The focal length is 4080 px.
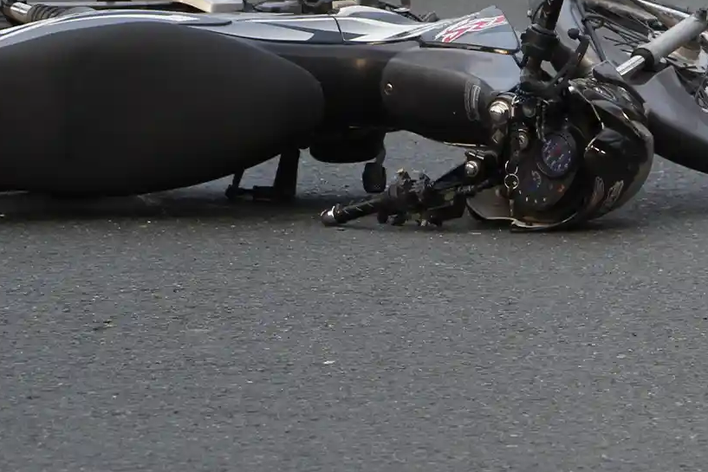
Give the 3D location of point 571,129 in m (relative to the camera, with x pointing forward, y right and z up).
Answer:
(8.00, 0.43, 0.21)

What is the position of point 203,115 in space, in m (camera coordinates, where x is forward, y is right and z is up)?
(8.26, -0.31, 0.24)

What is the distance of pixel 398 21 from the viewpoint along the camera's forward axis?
9037 mm

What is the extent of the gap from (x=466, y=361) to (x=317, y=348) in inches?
10.9

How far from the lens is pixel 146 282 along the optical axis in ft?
25.4

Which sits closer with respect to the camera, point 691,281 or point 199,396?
point 199,396

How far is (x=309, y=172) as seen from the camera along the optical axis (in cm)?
988

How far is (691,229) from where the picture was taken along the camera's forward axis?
8.67 metres

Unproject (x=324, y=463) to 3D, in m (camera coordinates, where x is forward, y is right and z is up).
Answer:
(5.92, -0.04, -0.33)

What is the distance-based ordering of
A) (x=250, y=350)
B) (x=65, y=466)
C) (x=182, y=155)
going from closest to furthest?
(x=65, y=466) → (x=250, y=350) → (x=182, y=155)

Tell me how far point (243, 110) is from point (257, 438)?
7.33ft

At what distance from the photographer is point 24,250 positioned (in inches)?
325

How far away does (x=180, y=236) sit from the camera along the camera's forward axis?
8.47 meters

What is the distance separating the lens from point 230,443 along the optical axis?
19.9 ft

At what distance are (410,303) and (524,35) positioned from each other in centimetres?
93

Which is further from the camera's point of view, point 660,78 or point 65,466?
point 660,78

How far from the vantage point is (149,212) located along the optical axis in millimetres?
8964

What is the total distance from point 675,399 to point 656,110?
201 centimetres

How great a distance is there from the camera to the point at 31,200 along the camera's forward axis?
9163mm

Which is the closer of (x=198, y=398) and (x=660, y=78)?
(x=198, y=398)

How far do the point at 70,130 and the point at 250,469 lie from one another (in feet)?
7.97

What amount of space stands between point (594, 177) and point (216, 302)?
94 centimetres

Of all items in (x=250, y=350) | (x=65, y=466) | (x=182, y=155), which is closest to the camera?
(x=65, y=466)
